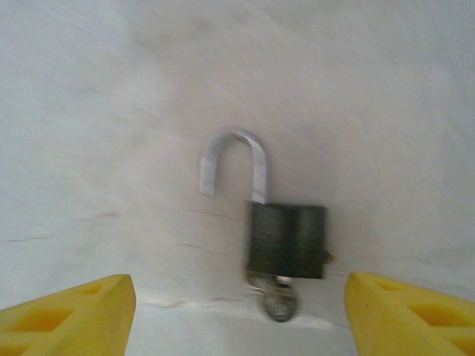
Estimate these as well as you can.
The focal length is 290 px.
> Is the target, the key located at column 280, row 302, left or right of where the fingers are?
right
> Does the padlock located at column 287, row 241 lie left or right of the jaws?
right
> find the forward offset of the key located at column 280, row 302 from the fingertips along the gripper's axis
[meters] No need to be exact.
approx. 0.02 m
